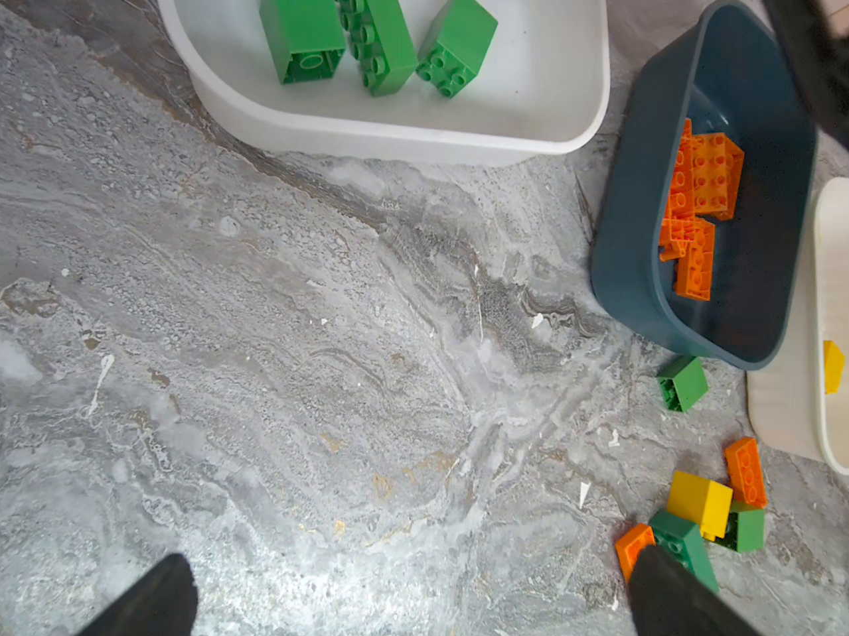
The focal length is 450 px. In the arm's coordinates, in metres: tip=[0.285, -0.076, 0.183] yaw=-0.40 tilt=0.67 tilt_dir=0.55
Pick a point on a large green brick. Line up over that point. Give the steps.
Large green brick: pixel (297, 7)
Where the gripper would land: (275, 437)
Error right in the image ≈ 0.002 m
Error up in the image ≈ 0.207 m
Image right, in the arm's axes = (cos(yaw), sin(yaw)) = (cos(-0.40), sin(-0.40)) = (0.921, -0.389)
Image up, in the arm's axes = (-sin(yaw), cos(yaw)) = (0.389, 0.921)
Move = error right · image right + error up · image up = 0.002 · (0.921, -0.389) + 0.207 · (0.389, 0.921) = (0.082, 0.190) m
Target = tip + move = (0.285, -0.076) + (0.082, 0.190) = (0.367, 0.114) m
Length of the move = √(0.082² + 0.190²) = 0.207 m
Lined up before moving (within 0.02 m)? 0.207 ≥ 0.02, so no
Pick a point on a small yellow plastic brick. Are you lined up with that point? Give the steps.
Small yellow plastic brick: pixel (699, 499)
Where the gripper would land: (275, 437)
Error right in the image ≈ 0.331 m
Error up in the image ≈ -0.070 m
Image right, in the arm's axes = (cos(yaw), sin(yaw)) = (cos(-0.40), sin(-0.40)) = (0.921, -0.389)
Image up, in the arm's axes = (-sin(yaw), cos(yaw)) = (0.389, 0.921)
Move = error right · image right + error up · image up = 0.331 · (0.921, -0.389) + (-0.070) · (0.389, 0.921) = (0.278, -0.193) m
Target = tip + move = (0.285, -0.076) + (0.278, -0.193) = (0.563, -0.269) m
Length of the move = √(0.278² + (-0.193)²) = 0.338 m
Lined up (within 0.02 m)? 0.338 ≥ 0.02, so no
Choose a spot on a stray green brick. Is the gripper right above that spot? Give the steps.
Stray green brick: pixel (461, 32)
Where the gripper would land: (275, 437)
Error right in the image ≈ 0.097 m
Error up in the image ≈ 0.221 m
Image right, in the arm's axes = (cos(yaw), sin(yaw)) = (cos(-0.40), sin(-0.40)) = (0.921, -0.389)
Image up, in the arm's axes = (-sin(yaw), cos(yaw)) = (0.389, 0.921)
Move = error right · image right + error up · image up = 0.097 · (0.921, -0.389) + 0.221 · (0.389, 0.921) = (0.175, 0.166) m
Target = tip + move = (0.285, -0.076) + (0.175, 0.166) = (0.460, 0.090) m
Length of the move = √(0.175² + 0.166²) = 0.241 m
Lined up (within 0.02 m)? 0.241 ≥ 0.02, so no
